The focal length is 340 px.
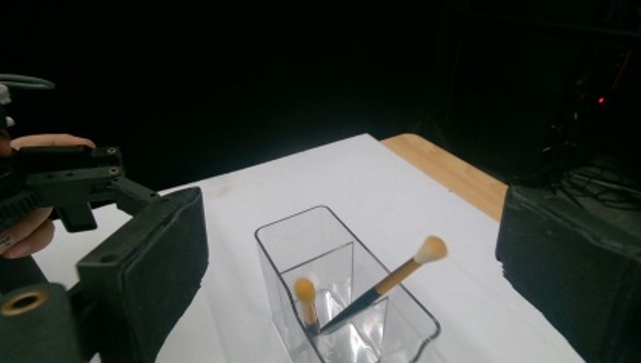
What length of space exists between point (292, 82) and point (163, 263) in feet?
3.413

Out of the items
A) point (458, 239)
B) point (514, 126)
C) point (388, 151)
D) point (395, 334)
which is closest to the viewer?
point (395, 334)

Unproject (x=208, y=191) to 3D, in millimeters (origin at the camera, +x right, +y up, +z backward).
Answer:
(-156, -14, -465)

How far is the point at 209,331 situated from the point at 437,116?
1389 millimetres

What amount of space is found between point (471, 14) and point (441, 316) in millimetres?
1229

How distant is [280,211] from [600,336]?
37.5 cm

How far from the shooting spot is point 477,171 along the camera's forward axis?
0.520m

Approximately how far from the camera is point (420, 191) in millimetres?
450

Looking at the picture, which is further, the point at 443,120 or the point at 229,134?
the point at 443,120

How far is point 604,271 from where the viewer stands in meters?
0.063

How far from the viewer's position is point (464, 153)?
1.631m

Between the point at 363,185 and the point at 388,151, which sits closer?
the point at 363,185

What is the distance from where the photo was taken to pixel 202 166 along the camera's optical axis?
99.7cm

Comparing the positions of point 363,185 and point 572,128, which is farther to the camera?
point 572,128

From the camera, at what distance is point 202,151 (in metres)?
0.977

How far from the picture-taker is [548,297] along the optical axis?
77mm

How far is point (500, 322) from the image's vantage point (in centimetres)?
28.9

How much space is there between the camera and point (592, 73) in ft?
5.119

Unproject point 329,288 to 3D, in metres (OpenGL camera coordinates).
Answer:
(0.007, -0.079, -0.246)

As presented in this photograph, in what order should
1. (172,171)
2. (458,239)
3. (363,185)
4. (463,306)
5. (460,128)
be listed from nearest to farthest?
(463,306) < (458,239) < (363,185) < (172,171) < (460,128)

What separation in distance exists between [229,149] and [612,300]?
3.368ft

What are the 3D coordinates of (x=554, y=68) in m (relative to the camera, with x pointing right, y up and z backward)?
(0.895, 0.433, -1.267)

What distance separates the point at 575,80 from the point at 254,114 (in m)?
1.466
